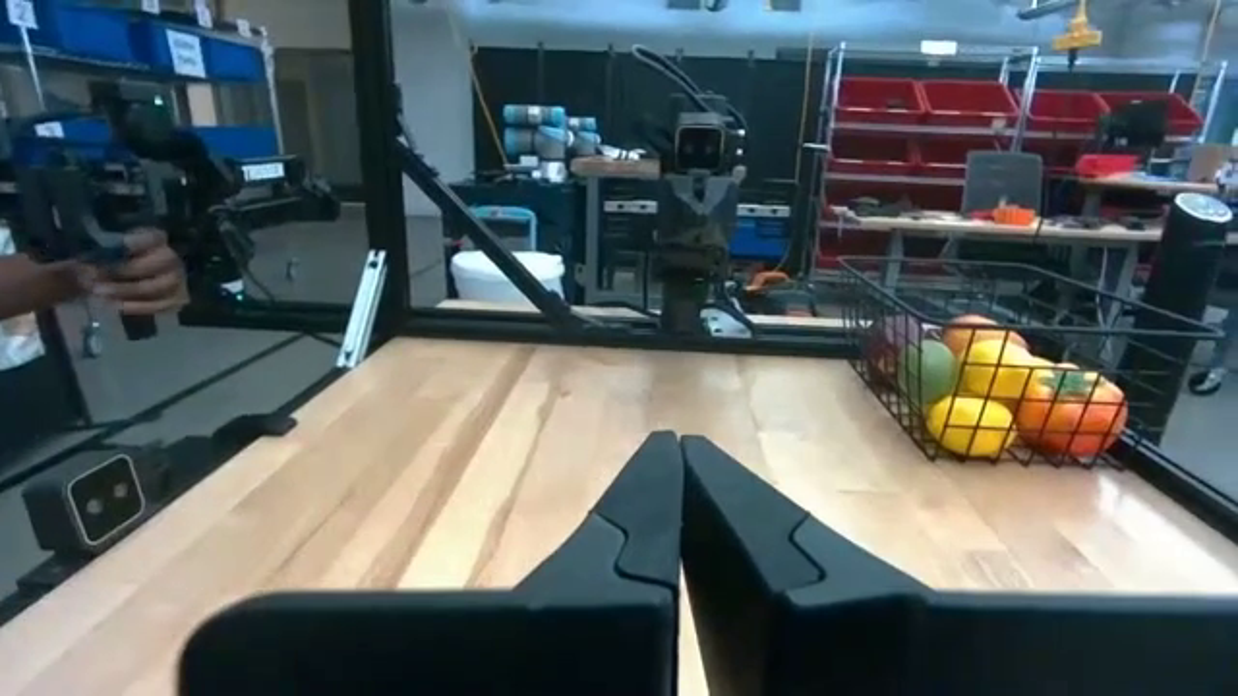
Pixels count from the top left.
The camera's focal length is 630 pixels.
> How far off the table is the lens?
9.4in
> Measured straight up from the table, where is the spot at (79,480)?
1.7in
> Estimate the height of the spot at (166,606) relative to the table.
0.0in
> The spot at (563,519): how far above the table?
0.0in
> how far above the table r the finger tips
7.4in
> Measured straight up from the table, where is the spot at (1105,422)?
1.8in
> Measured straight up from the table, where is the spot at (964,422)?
1.5in
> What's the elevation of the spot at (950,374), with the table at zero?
2.7in
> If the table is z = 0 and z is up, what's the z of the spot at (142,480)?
0.9in
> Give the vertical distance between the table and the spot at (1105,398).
2.5in
